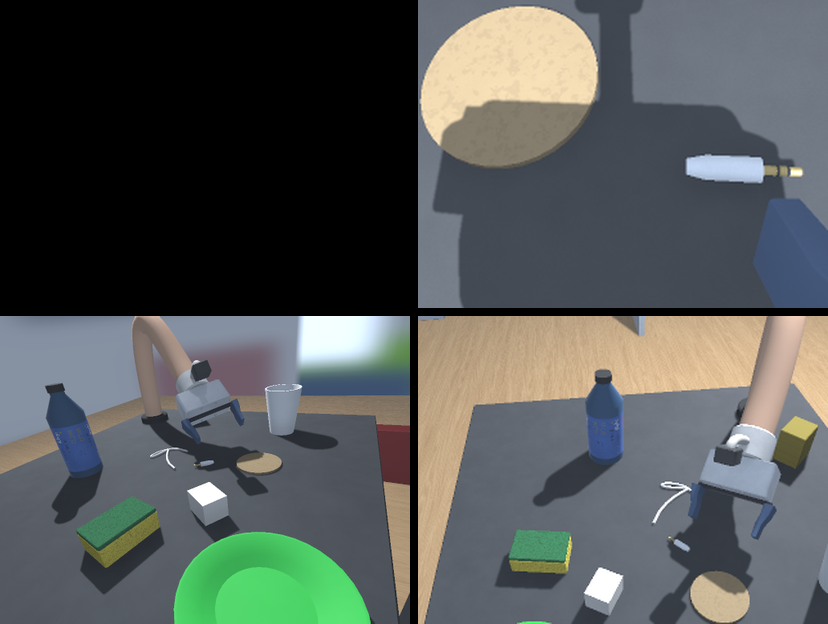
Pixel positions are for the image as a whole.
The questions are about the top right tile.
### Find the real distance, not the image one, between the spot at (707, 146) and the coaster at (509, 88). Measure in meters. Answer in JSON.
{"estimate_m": 0.090}

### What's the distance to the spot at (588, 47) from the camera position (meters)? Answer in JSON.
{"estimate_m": 0.184}

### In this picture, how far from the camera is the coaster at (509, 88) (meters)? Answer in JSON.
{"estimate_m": 0.179}

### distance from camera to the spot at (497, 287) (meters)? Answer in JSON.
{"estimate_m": 0.155}

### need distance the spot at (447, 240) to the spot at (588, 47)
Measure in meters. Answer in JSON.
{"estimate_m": 0.103}

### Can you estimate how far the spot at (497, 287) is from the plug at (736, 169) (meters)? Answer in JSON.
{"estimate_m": 0.099}

